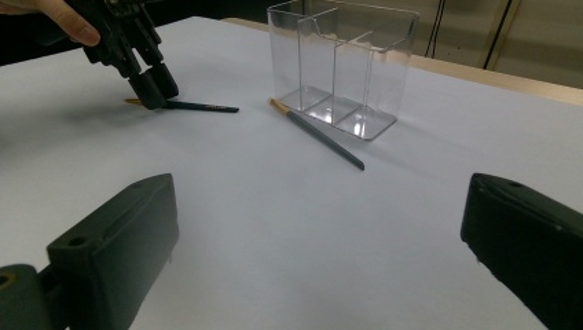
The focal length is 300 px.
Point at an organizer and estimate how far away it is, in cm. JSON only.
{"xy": [343, 43], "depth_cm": 24.1}
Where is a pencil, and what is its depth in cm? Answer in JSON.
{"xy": [294, 117], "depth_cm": 30.7}
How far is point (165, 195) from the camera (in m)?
0.079
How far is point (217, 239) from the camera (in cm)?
20.2
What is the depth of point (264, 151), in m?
0.275
